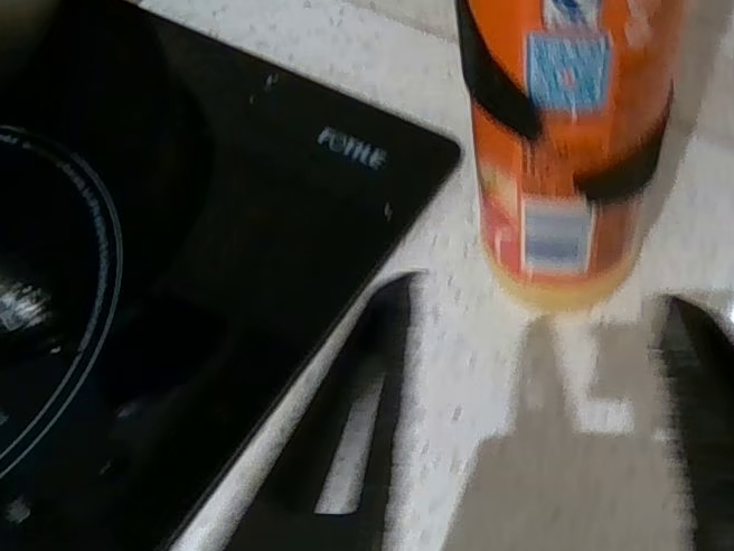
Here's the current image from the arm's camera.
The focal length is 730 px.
Prompt: Point to the cooktop. It may not be in the frame, in which case answer "skip".
Response: (85, 289)

